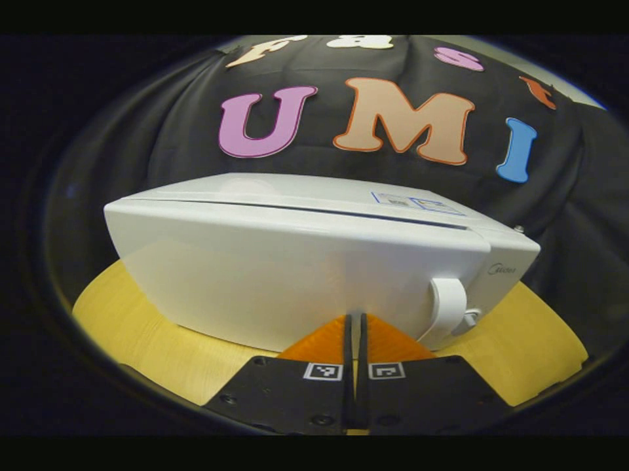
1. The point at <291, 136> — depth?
About 50.8 centimetres.
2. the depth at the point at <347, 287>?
I'd estimate 13.2 centimetres.
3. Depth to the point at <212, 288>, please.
Around 15.6 centimetres.
